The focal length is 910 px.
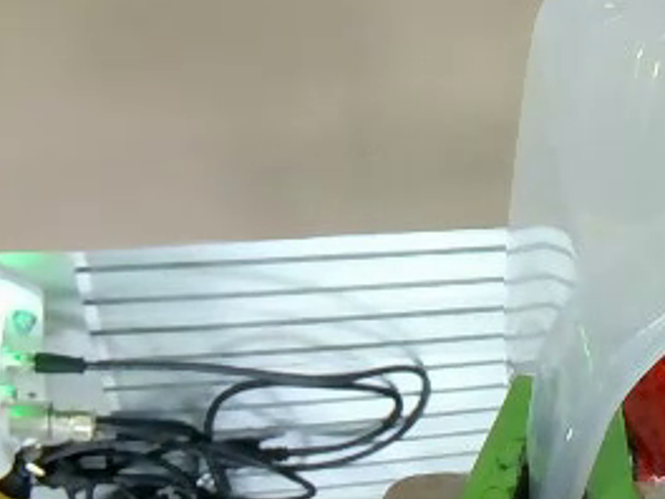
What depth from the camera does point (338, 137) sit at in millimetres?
367

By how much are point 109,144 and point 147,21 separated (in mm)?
51

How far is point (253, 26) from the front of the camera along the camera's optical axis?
329 mm

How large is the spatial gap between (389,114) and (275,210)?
6.1 cm

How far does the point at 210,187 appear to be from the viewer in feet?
1.195

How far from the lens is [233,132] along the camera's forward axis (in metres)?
0.353

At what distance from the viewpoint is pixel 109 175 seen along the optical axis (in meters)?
0.349

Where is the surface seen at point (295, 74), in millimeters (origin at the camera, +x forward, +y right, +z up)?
(346, -15, 67)

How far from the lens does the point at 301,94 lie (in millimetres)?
352

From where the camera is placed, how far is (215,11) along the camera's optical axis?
1.057ft

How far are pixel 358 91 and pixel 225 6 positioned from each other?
0.066 metres

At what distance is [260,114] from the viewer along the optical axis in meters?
0.352

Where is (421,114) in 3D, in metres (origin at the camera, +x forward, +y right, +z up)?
(0.371, 0.036, 0.055)

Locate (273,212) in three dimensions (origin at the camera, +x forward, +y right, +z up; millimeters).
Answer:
(379, -25, 15)

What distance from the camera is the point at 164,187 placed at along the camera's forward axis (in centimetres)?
35.9
